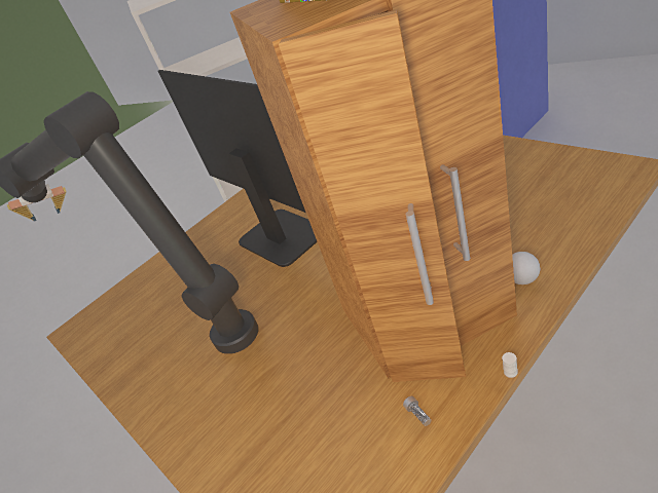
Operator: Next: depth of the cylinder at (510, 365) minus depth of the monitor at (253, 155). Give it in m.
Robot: -0.34 m
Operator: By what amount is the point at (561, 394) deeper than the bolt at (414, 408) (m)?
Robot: 0.90 m
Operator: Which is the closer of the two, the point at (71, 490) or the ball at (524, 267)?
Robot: The ball at (524, 267)
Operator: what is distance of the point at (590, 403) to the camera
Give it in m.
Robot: 1.74 m
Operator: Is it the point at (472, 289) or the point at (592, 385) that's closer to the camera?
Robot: The point at (472, 289)
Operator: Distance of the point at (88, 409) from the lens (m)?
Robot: 2.36 m
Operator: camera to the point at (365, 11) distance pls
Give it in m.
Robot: 0.61 m
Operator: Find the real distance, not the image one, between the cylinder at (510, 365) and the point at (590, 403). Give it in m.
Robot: 1.07 m
